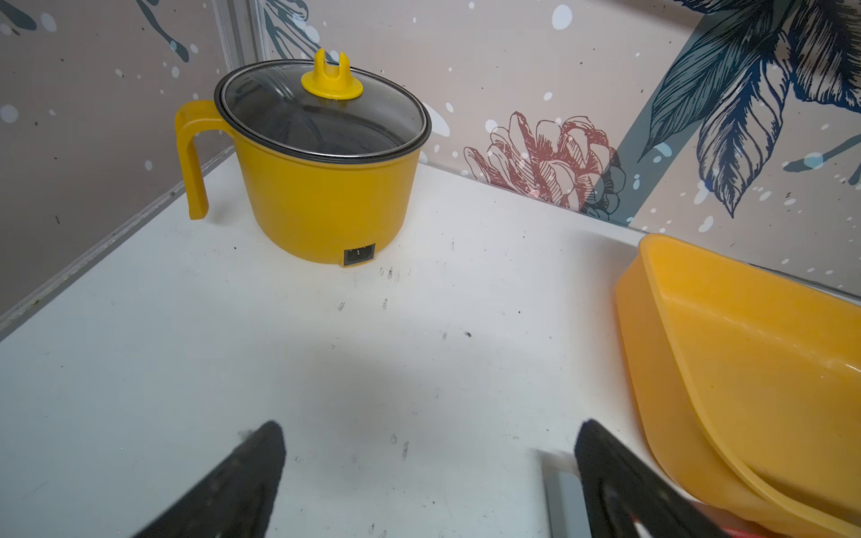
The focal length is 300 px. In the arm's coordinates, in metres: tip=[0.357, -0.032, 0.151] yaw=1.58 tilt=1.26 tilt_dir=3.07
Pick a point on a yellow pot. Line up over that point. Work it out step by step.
Yellow pot: pixel (327, 154)
Going straight down, the gripper lands at: (377, 508)
Offset right in the picture ≈ -0.069 m
Offset up in the picture ≈ 0.170 m
Picture right, in the arm's axes = (cos(yaw), sin(yaw)) = (cos(1.58), sin(1.58)) = (-0.009, 1.000)
Picture up, in the arm's axes = (-sin(yaw), cos(yaw)) = (-1.000, -0.009)
Move = offset right · picture right + offset up · picture up = -0.069 · (-0.009, 1.000) + 0.170 · (-1.000, -0.009) = (-0.169, -0.071) m
Target = tip + move = (0.357, -0.032) + (-0.169, -0.071) = (0.188, -0.103) m
Length of the move = √((-0.169)² + (-0.071)²) = 0.183 m
Lined up to begin with (within 0.02 m)? 0.183 ≥ 0.02, so no
